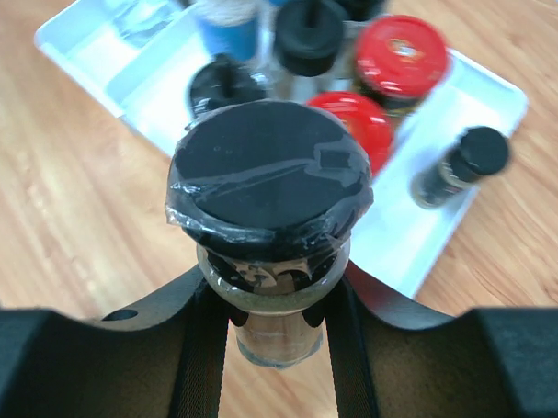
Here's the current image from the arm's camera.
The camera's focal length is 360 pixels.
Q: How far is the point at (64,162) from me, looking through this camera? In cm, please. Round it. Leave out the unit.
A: 36
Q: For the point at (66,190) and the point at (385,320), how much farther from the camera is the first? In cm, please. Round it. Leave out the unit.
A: 28
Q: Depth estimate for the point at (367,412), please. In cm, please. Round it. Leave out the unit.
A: 8
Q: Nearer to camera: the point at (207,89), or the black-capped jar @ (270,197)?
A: black-capped jar @ (270,197)
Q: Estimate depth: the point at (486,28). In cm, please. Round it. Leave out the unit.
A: 42
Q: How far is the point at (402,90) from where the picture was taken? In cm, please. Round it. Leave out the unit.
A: 24
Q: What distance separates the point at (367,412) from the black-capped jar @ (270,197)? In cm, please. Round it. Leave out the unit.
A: 5
